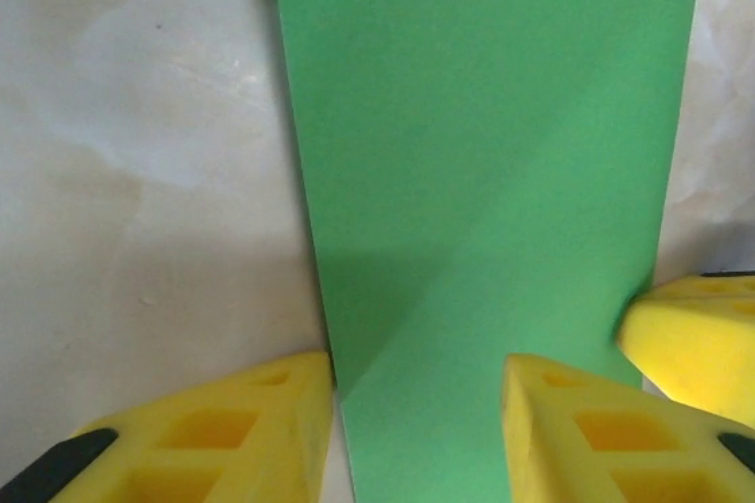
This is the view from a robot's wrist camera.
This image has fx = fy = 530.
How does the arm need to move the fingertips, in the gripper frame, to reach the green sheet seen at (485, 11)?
1.1 cm right, 5.9 cm up and 2.5 cm forward
